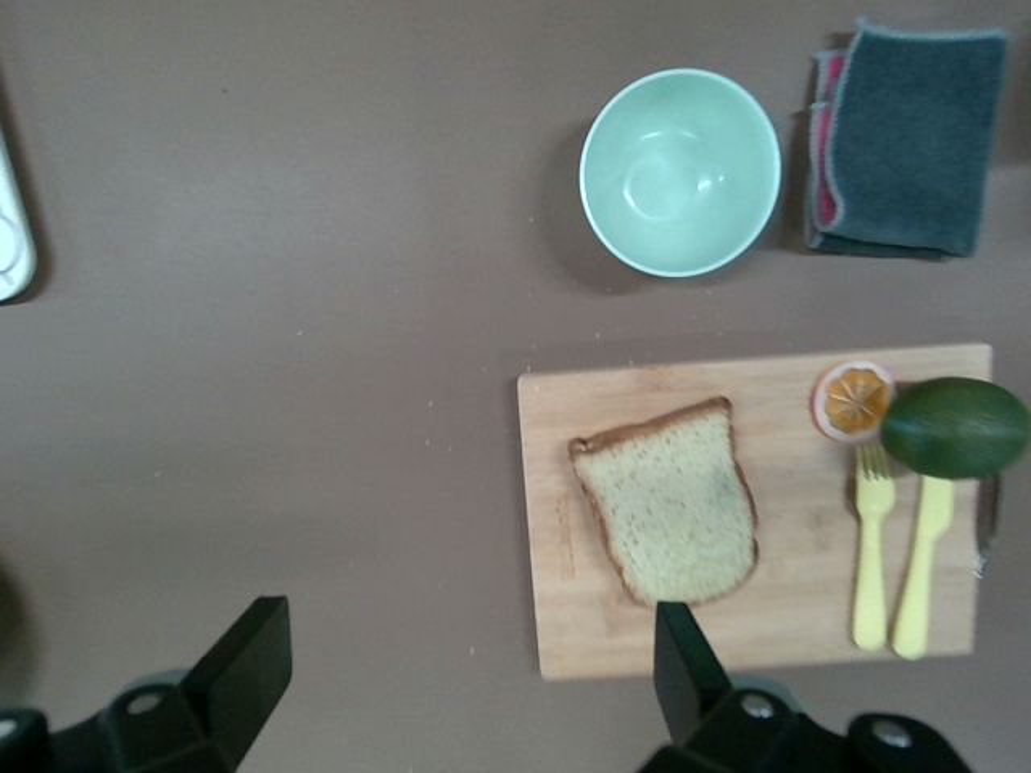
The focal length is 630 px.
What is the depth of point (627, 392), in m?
0.435
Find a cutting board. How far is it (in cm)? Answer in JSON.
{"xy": [790, 615], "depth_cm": 46.4}
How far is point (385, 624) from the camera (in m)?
0.488
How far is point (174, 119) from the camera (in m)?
0.421
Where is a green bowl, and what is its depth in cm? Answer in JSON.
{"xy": [682, 153], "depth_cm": 40.6}
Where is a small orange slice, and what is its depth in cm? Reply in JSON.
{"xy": [854, 395], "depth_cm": 42.7}
